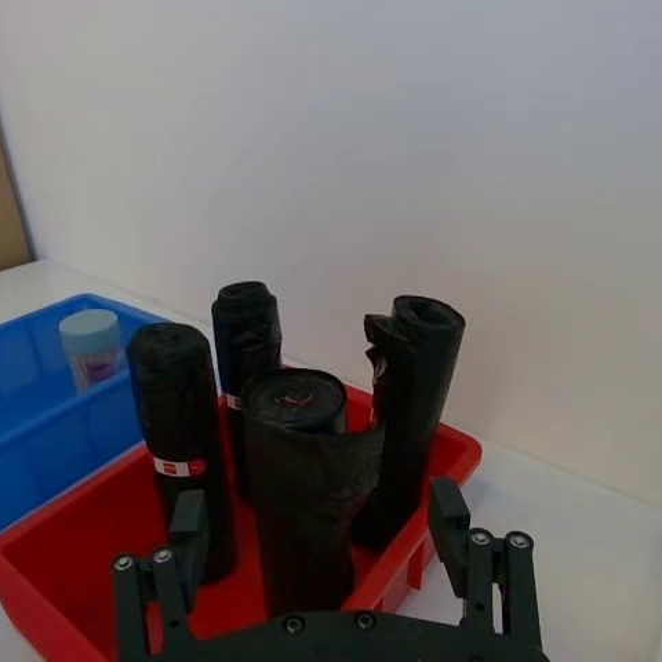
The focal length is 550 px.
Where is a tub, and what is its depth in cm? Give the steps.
Position in the image: (90, 348)
Endpoints: (66, 355), (122, 340)
Span in the image = √((122 − 66)² + (355 − 340)²) = 58 px
Real span ≈ 4.9 cm
Depth = focal length × real span / span in the image = 550 × 4.9 / 58 = 46.5 cm
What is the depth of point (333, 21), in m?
0.41
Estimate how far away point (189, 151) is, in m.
0.57
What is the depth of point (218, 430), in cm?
30.5
